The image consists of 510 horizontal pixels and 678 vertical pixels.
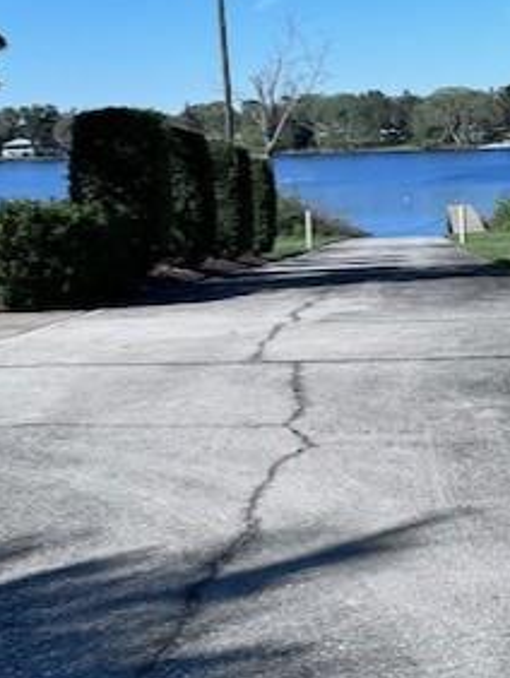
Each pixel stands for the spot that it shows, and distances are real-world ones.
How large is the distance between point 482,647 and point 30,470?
2970mm

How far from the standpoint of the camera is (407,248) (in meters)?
28.2

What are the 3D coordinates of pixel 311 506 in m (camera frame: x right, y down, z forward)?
(0.25, 0.73, 5.21)

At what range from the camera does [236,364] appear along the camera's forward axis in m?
8.88

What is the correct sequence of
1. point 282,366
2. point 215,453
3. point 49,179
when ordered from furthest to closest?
point 49,179 > point 282,366 > point 215,453

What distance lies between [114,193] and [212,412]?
8.39m

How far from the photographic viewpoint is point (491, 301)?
12.8 metres

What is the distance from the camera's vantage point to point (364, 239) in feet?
134

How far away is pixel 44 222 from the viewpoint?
12778 mm

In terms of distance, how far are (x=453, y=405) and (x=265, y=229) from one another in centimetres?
2065

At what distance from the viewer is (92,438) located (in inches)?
258

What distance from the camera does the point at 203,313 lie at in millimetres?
12406

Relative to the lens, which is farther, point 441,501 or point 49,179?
point 49,179

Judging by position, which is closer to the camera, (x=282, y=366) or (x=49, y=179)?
(x=282, y=366)

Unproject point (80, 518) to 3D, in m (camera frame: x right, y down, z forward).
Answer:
(-0.74, 0.77, 5.14)

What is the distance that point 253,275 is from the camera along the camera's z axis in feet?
62.1

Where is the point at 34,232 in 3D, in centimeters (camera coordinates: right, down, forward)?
(-227, -109, 1273)

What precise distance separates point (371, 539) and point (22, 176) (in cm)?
7502

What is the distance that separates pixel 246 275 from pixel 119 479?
1333cm

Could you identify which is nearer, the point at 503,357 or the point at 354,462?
the point at 354,462

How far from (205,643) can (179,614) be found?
0.91 ft

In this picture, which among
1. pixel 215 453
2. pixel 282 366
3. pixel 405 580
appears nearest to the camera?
pixel 405 580

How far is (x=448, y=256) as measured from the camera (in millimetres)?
23216
